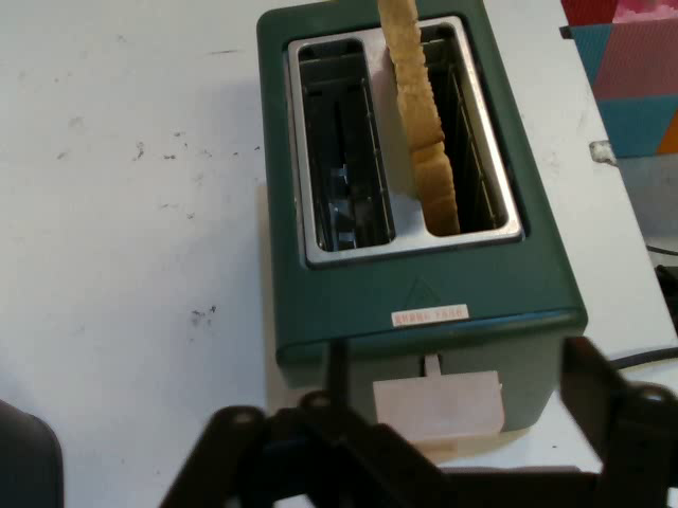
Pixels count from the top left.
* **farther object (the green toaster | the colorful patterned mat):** the colorful patterned mat
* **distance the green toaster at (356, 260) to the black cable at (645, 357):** 0.235 metres
